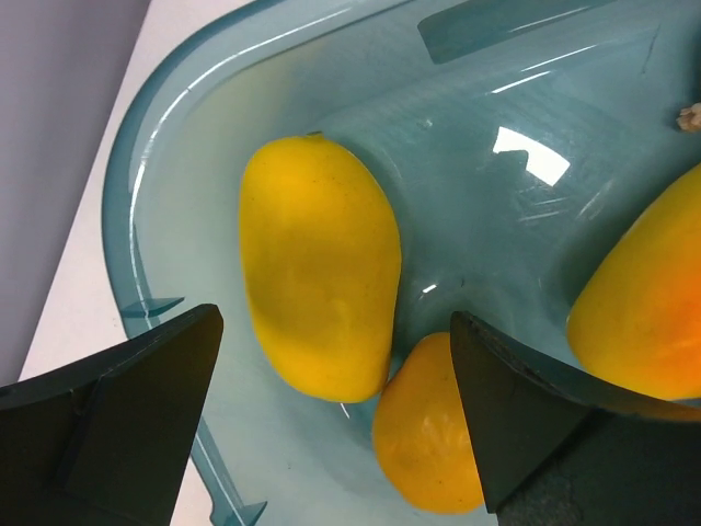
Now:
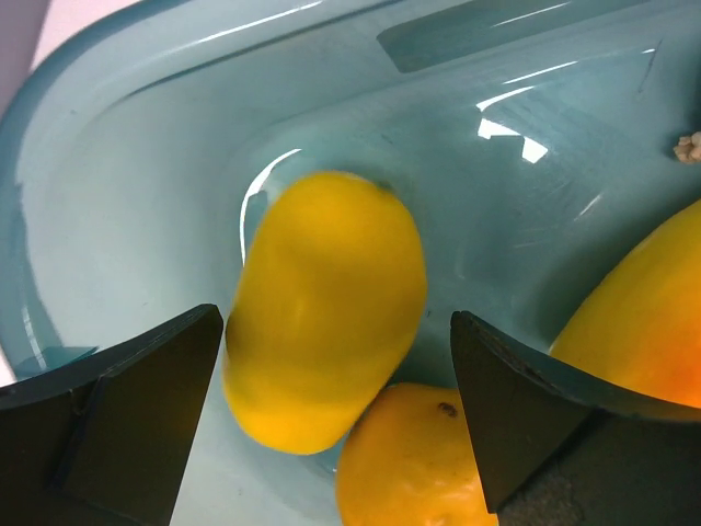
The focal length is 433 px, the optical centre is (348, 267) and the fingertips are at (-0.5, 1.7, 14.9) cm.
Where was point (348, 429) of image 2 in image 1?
[379, 383]
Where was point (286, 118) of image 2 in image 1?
[336, 110]
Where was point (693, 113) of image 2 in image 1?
[693, 87]
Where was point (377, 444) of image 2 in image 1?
[407, 394]
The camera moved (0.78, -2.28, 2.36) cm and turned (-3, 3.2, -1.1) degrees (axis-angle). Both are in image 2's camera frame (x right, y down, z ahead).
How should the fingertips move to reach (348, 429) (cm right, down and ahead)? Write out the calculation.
Same point in image 1: (379, 383)
Lens distortion: small
With the camera's turn undone = (379, 383) rotated by (3, -3.2, 1.1) degrees = (353, 359)
Parallax in y = 359 - 429 = -70 px
Pixels from centre = 359 - 267 = 92 px
Depth = (focal length × move down - pixels from centre × move ahead) / parallax = (433 × (-2.28) - 92 × 2.36) / (-70) = (-987.24 - 217.12) / (-70) = -1204.36 / (-70) = 17.2 cm
Right of the camera = (x - centre x) × depth / focal length = (348 - 348) × 17.2 / 433 = 0.0 cm
Down from the camera = (y - centre y) × depth / focal length = (429 - 267) × 17.2 / 433 = 6.4 cm
From the fingertips = (right, down, depth) - fingertips = (0.0, 6.4, 17.2) - (-0.5, 1.7, 14.9) = (0.5, 4.7, 2.3) cm
Between the fingers? no
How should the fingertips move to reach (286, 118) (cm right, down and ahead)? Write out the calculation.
Same point in image 1: (336, 110)
Lens distortion: small
With the camera's turn undone = (336, 110) rotated by (3, -3.2, 1.1) degrees = (315, 83)
Parallax in y = 83 - 118 = -35 px
Pixels from centre = 83 - 267 = -184 px
Depth = (focal length × move down - pixels from centre × move ahead) / parallax = (433 × (-2.28) - (-184) × 2.36) / (-35) = (-987.24 - (-434.24)) / (-35) = -553 / (-35) = 15.8 cm
Right of the camera = (x - centre x) × depth / focal length = (286 - 348) × 15.8 / 433 = -2.3 cm
Down from the camera = (y - centre y) × depth / focal length = (118 - 267) × 15.8 / 433 = -5.4 cm
From the fingertips = (right, down, depth) - fingertips = (-2.3, -5.4, 15.8) - (-0.5, 1.7, 14.9) = (-1.8, -7.1, 0.9) cm
Between the fingers? no
